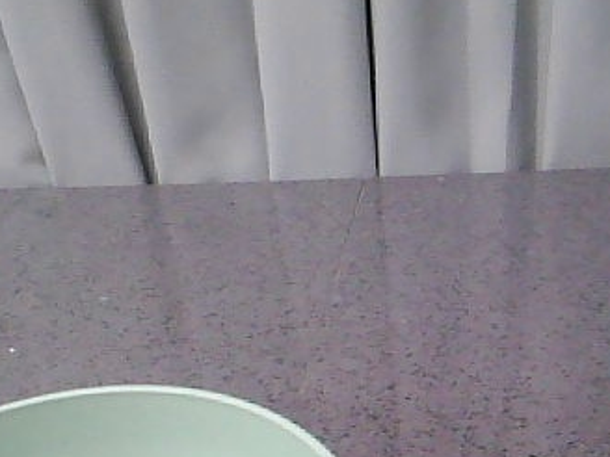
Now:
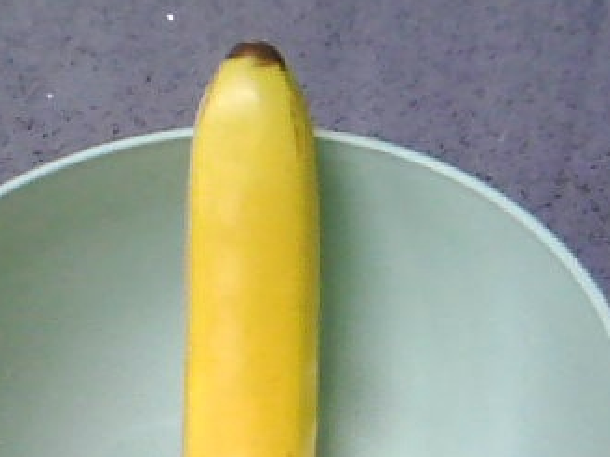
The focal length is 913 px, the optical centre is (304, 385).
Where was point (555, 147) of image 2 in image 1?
[348, 383]
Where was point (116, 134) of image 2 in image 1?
out of view
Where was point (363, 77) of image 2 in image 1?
[183, 356]
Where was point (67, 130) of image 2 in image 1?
out of view
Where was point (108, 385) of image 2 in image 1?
out of view
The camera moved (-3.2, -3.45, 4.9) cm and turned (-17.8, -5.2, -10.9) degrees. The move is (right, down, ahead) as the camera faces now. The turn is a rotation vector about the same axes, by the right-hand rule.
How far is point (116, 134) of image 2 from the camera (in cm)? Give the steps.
In image 1: out of view, so can't triangulate
Estimated depth ≈ 43.0 cm
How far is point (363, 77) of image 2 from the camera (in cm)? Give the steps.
In image 1: (183, 356)
Lens distortion: small
With the camera's turn undone = (183, 356) rotated by (17.8, 5.2, 10.9) degrees = (298, 46)
Disparity in x = 298 − 363 = -65 px
Pixels from centre = 298 − 304 = -6 px
Depth = (focal length × move right − pixels from centre × move ahead) ÷ disparity = (913 × (-3.2) − (-6) × 4.9) ÷ (-65) = (-2921.6 − (-29.4)) ÷ (-65) = -2892.2 ÷ (-65) = 44.5 cm
